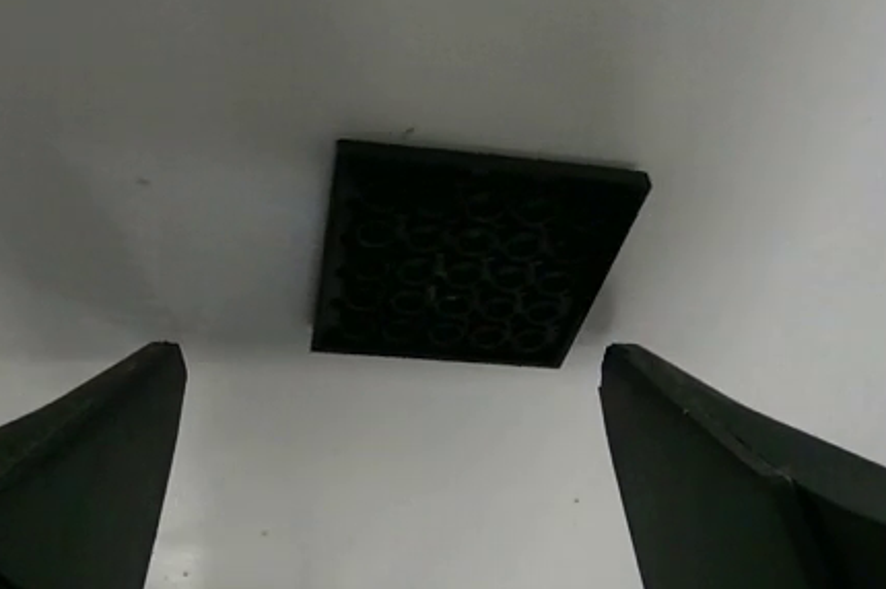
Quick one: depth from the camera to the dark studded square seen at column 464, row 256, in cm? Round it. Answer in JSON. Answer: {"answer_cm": 13}
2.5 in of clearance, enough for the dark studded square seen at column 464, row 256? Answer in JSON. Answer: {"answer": true}
